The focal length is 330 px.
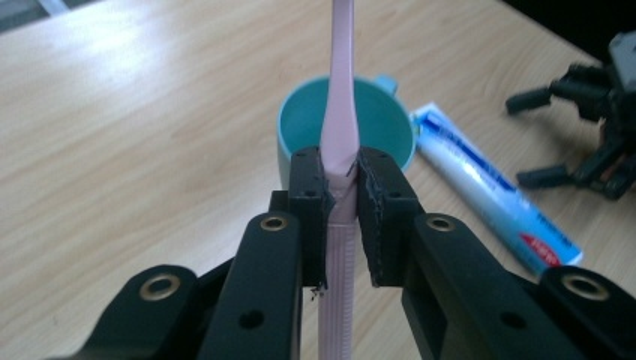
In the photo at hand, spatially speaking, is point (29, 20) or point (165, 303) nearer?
point (165, 303)

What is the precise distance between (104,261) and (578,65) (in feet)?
1.51

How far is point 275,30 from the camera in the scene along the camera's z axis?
376mm

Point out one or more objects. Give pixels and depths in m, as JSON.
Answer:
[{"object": "pink toothbrush", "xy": [339, 113], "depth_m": 0.102}, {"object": "teal cup", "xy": [300, 131], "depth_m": 0.243}]

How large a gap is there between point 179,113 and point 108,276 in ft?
0.50

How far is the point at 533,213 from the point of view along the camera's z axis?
10.48 inches

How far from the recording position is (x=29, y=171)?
0.26 meters

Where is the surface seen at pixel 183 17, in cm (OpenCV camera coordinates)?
(-15.1, -18.5, 36.7)

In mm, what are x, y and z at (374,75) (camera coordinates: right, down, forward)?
(65, -116, 363)

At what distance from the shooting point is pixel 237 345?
0.152 ft

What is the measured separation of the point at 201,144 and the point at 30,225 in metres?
0.14

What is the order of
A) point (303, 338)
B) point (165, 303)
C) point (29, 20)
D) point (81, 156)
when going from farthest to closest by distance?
point (29, 20)
point (81, 156)
point (303, 338)
point (165, 303)

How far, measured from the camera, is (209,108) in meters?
0.31

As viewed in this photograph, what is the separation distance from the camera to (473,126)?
0.35 meters

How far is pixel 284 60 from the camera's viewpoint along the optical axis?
0.35 m

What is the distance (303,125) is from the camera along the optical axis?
0.784ft

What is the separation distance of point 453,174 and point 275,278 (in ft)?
0.88

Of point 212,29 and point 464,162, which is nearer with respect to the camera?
point 464,162
